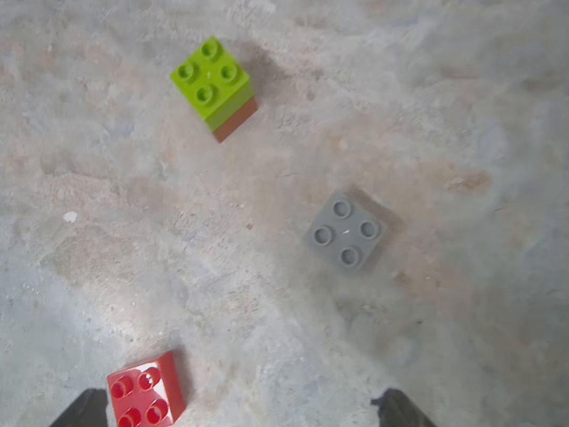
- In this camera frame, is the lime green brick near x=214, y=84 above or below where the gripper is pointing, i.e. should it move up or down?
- up
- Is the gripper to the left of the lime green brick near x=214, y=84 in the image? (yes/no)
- no
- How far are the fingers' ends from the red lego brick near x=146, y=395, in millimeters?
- 119 millimetres
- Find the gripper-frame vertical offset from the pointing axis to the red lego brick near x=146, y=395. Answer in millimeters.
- 85 millimetres down
